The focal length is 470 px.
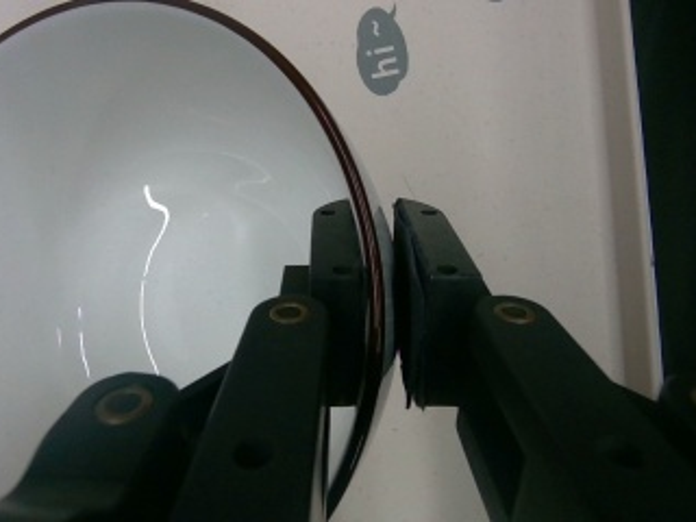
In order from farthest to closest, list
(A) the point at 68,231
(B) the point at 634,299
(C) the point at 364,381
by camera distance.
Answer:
1. (B) the point at 634,299
2. (A) the point at 68,231
3. (C) the point at 364,381

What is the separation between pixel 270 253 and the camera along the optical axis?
0.442 feet

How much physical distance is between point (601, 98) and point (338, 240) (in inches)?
5.33

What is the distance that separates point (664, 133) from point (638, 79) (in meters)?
0.022

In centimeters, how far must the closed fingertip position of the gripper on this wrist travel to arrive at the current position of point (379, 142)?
7.5

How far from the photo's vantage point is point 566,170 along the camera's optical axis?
0.564 feet

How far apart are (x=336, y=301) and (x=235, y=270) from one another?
6.5cm

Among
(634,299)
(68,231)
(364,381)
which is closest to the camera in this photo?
(364,381)

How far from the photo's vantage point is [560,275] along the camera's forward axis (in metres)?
0.172

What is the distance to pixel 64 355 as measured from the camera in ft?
0.441

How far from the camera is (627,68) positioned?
0.167 meters

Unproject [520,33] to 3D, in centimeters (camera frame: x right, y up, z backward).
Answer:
(6.3, 8.3, -17.3)

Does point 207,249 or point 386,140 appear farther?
point 386,140

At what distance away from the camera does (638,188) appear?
16.7 cm

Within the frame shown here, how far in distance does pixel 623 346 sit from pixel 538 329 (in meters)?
0.124

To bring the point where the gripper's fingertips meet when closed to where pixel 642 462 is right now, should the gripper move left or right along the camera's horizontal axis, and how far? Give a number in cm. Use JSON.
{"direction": "right", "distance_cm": 2.7}

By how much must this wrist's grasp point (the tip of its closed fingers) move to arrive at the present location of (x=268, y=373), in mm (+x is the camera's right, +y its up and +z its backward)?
(-14, -20, 45)

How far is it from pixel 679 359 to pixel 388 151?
13.2 cm

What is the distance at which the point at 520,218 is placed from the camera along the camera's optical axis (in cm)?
17.2

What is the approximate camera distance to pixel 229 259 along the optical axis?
138 mm

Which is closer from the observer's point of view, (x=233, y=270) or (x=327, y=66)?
(x=233, y=270)

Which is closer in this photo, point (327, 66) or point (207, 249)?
point (207, 249)

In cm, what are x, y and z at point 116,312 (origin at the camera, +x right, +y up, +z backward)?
(-6.9, -1.5, -13.9)

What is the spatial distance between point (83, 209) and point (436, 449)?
140mm

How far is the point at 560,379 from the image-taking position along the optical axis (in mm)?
61

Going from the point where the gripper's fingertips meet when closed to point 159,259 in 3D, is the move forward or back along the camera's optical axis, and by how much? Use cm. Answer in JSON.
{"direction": "forward", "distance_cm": 3.1}

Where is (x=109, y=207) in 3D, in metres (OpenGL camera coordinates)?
(-0.067, 0.015, -0.132)
